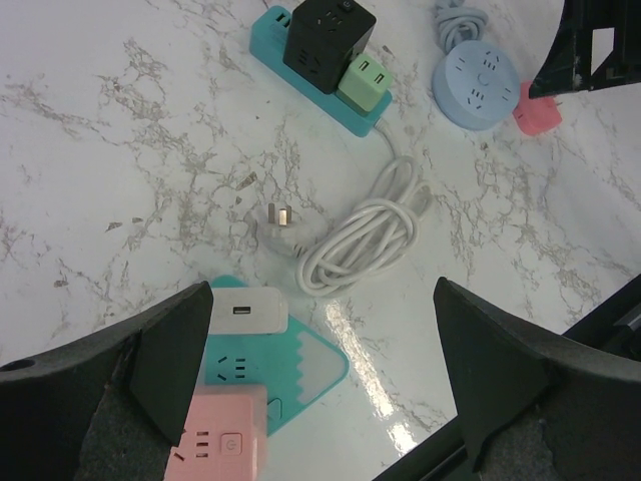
Q1. How much farther forward along the gripper's axis is the teal power strip located at column 267, row 40 than the fingertips, in centimetres?
A1. 32.6 centimetres

Q2. How far left or right of the fingertips is the pink adapter located at column 223, row 441, in centimetres?
A2. 6.3 centimetres left

Q3. Quick one: is the teal power strip located at column 267, row 40 leftward of the tool tip?
A3. Yes

Q4. Moving forward 70 centimetres along where it's aimed, does the hand stay short of the black cube adapter located at column 331, row 30?
A4. No

Q5. How far laterally do the gripper fingers have to travel to be aligned with the black cube adapter located at column 331, row 30, in centimetres?
A5. 0.6 centimetres right

